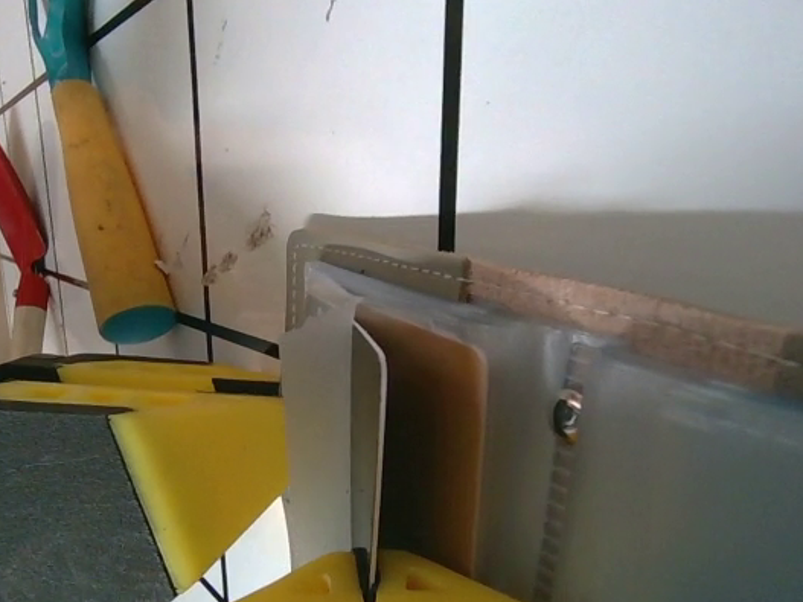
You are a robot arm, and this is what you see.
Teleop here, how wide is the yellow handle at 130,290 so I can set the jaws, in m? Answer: 0.022
